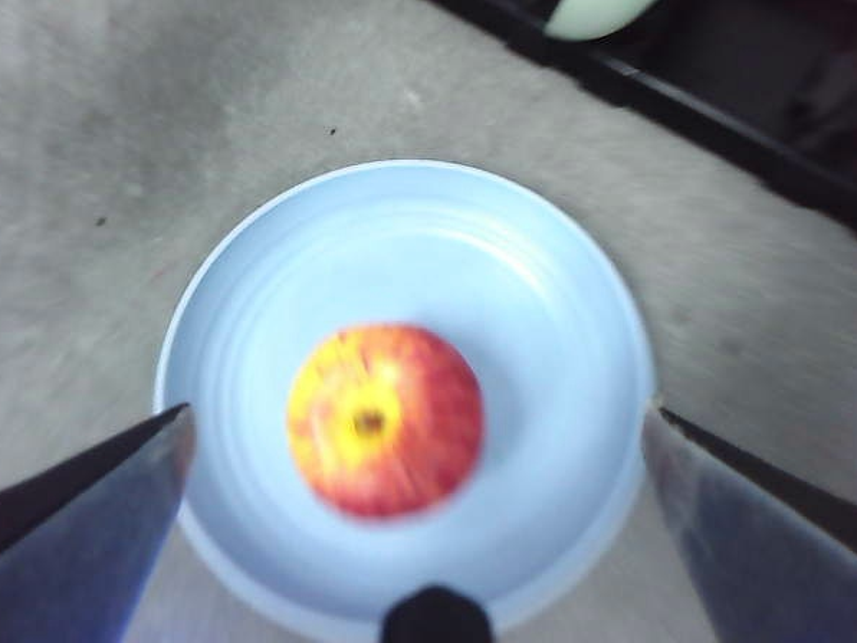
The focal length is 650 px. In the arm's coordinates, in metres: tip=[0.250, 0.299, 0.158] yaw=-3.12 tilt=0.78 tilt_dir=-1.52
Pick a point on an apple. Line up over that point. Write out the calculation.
Apple: at (384, 419)
Where the gripper would land: (429, 478)
Gap right in the image ≈ -0.016 m
Gap up in the image ≈ 0.018 m
Image right, in the arm's axes = (cos(yaw), sin(yaw)) = (cos(-3.12), sin(-3.12)) = (-1.000, -0.022)
Image up, in the arm's axes = (-sin(yaw), cos(yaw)) = (0.022, -1.000)
Move = gap right * image right + gap up * image up = -0.016 * (-1.000, -0.022) + 0.018 * (0.022, -1.000) = (0.016, -0.018) m
Goal = tip + move = (0.250, 0.299) + (0.016, -0.018) = (0.266, 0.281) m
Length of the move = sqrt(0.016^2 + (-0.018)^2) = 0.024 m
Lined up to begin with (within 0.02 m)? 0.024 >= 0.02, so no
